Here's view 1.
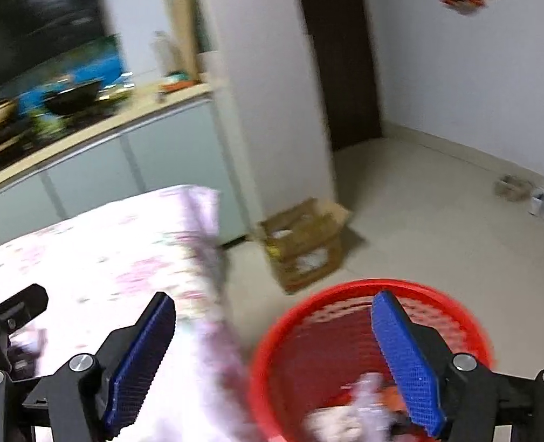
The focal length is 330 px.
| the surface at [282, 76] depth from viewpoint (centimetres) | 105.3 |
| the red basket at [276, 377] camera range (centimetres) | 28.3 |
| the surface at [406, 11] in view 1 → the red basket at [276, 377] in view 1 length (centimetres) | 220.1 |
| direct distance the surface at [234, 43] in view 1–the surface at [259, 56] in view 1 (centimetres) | 9.7 |
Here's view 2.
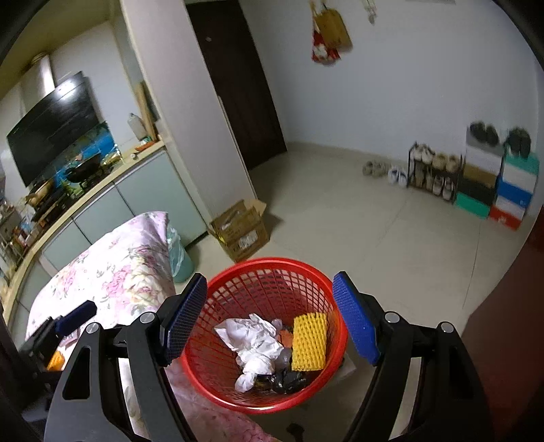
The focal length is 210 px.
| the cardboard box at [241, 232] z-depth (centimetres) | 114.4 |
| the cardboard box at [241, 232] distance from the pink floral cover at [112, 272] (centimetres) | 82.4 |
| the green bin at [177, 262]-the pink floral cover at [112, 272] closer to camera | pink floral cover |
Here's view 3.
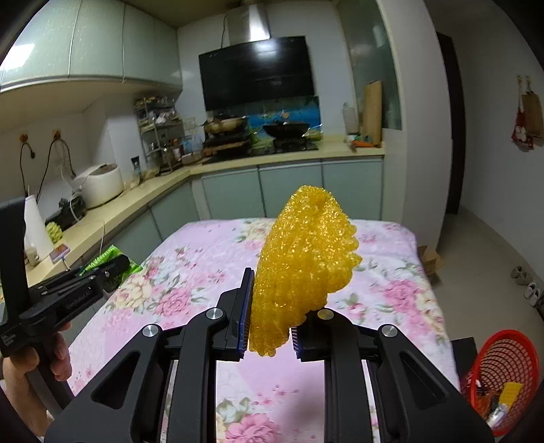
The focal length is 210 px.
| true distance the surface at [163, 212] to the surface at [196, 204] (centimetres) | 37.1 |
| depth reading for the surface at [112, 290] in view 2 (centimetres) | 29.1 |
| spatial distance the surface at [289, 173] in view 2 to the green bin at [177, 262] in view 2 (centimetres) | 129.4 |
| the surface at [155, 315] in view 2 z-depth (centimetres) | 7.2 |
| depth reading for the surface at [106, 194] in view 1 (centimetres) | 122.1 |
